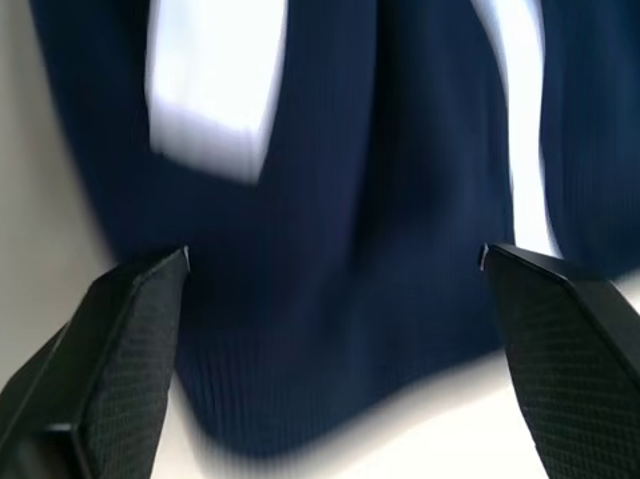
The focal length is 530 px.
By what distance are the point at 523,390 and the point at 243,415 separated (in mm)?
54

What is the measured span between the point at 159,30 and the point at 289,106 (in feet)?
0.09

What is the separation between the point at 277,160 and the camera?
106 mm

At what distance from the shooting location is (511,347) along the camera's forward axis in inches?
3.69

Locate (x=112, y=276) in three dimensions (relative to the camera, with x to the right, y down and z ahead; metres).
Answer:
(-0.031, 0.006, 0.078)

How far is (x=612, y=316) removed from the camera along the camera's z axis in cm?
7.0

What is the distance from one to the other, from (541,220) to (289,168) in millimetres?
87

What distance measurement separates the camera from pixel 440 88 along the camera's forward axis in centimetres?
13.0

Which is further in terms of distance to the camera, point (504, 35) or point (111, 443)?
point (504, 35)

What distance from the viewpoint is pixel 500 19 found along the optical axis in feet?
0.47

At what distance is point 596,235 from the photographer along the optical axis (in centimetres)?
17.2

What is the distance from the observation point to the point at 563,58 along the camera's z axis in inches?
6.28

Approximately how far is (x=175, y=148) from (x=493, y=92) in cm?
9.1

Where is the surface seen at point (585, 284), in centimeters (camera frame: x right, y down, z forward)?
(3.7, 0.6, 7.6)

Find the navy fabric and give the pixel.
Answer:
(329,298)

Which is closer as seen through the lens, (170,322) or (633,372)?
(633,372)

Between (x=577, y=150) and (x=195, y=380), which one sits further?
(x=577, y=150)

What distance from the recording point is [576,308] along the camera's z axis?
0.238 feet
